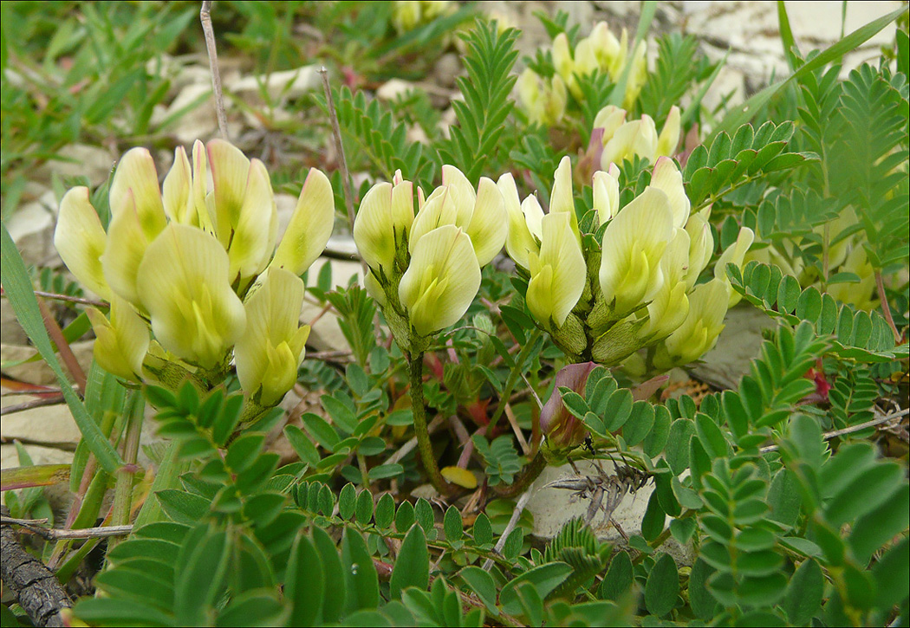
(1) Which sits further from the lens, the green stem at <129, 460> or the flower cluster at <198, 268>?
Solution: the green stem
(2) how wide is the flower cluster at <198, 268>, more than 0.8 in?
Solution: yes
(3) So how far is the flower cluster at <198, 268> from the small stone at <575, 506>? Roughly is fine.
Solution: approx. 4 in
(4) If you measured straight from the green stem at <129, 460> to the dried twig at <341, 153> with a ruler, what would you get? Roughly is fine.
Solution: approx. 3 in
